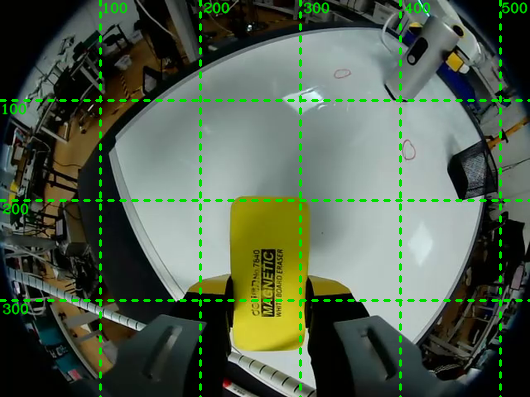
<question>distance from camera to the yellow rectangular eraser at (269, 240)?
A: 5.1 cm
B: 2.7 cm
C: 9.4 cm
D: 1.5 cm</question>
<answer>C: 9.4 cm</answer>
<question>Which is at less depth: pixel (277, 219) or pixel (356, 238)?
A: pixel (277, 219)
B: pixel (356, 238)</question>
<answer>A: pixel (277, 219)</answer>
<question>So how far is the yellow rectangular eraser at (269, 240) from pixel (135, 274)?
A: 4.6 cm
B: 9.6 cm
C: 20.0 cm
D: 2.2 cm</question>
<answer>C: 20.0 cm</answer>
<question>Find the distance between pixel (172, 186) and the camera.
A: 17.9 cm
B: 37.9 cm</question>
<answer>A: 17.9 cm</answer>
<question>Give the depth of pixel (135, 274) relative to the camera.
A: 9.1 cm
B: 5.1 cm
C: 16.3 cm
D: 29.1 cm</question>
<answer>C: 16.3 cm</answer>
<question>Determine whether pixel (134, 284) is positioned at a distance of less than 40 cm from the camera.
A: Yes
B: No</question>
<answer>A: Yes</answer>
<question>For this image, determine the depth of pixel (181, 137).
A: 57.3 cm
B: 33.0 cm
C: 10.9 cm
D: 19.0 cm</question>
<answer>D: 19.0 cm</answer>
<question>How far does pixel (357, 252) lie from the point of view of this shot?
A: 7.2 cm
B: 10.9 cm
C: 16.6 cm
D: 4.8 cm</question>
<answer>C: 16.6 cm</answer>
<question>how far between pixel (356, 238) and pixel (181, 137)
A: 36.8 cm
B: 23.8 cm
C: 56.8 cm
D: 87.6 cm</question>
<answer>B: 23.8 cm</answer>
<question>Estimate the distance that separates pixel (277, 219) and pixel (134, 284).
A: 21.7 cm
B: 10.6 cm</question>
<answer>A: 21.7 cm</answer>
